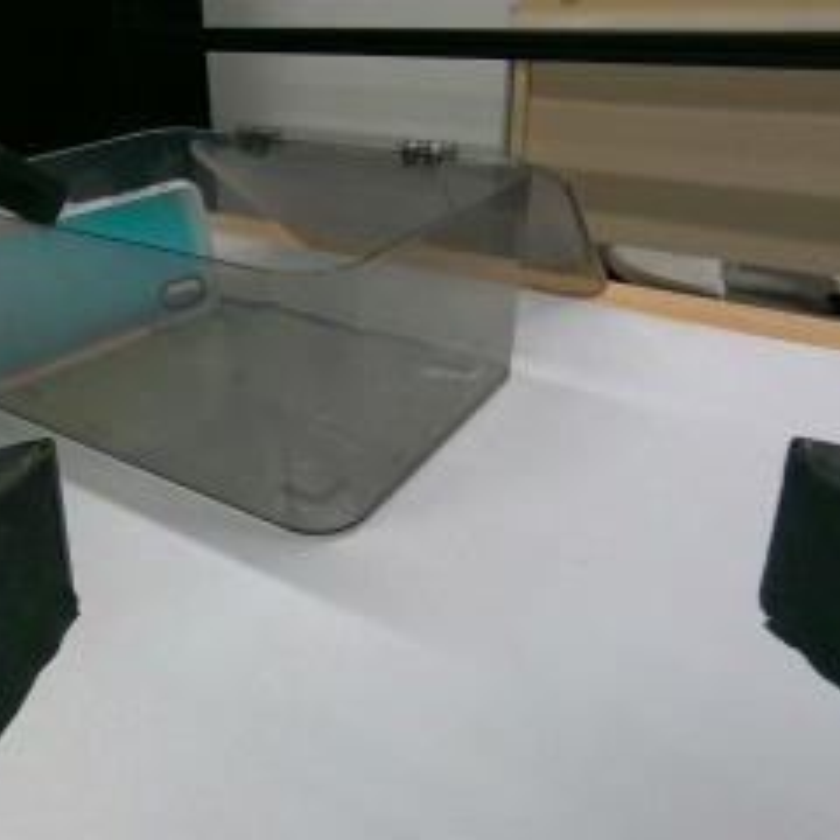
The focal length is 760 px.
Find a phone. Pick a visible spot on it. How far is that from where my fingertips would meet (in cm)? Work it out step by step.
Where the fingertips would meet: pixel (407, 477), depth ≈ 11.2 cm
Phone: pixel (75, 288), depth ≈ 27.6 cm
Ahead = object depth - fingertip depth = 27.6 - 11.2 = 16.4 cm
Right of the fingertips ≈ -10.8 cm
Down from the fingertips ≈ -5.7 cm
Total distance = sqrt(ahead^2 + right^2 + down^2) = sqrt(16.4^2 + (-10.8)^2 + (-5.7)^2) = 20.4 cm
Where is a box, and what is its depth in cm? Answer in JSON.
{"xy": [243, 327], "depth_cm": 23.7}
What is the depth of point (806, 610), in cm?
9.1
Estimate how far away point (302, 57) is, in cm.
160.0
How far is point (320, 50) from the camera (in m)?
1.250
